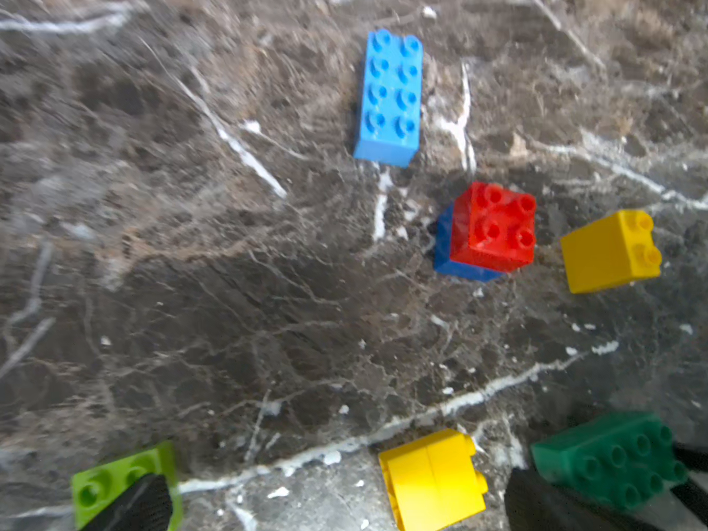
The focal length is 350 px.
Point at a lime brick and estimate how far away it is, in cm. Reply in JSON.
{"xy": [97, 485], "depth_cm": 13.1}
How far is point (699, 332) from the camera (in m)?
0.21
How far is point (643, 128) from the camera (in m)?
0.24
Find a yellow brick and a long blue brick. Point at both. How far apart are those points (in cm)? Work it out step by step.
Yellow brick: at (612, 254), depth ≈ 17.9 cm
Long blue brick: at (391, 77), depth ≈ 19.3 cm
Gap across the image ≈ 14.3 cm
Depth gap = 19.3 - 17.9 = 1.4 cm
Straight-line distance = √(gap across the image² + depth gap²) = √(14.3² + 1.4²) = 14.4 cm
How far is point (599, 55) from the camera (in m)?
0.25
